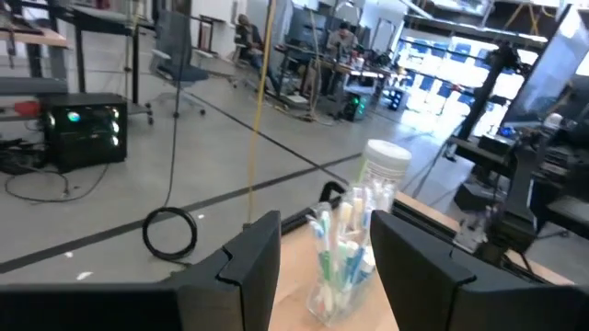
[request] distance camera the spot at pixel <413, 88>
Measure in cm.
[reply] 522.3 centimeters
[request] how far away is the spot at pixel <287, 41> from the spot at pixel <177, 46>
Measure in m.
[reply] 1.838 meters
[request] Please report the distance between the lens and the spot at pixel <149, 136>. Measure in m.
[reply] 2.804 meters
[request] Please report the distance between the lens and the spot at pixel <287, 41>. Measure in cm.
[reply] 461.4 centimeters
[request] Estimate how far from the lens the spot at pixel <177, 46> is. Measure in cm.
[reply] 336.3 centimeters
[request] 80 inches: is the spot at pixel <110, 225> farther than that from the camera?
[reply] no
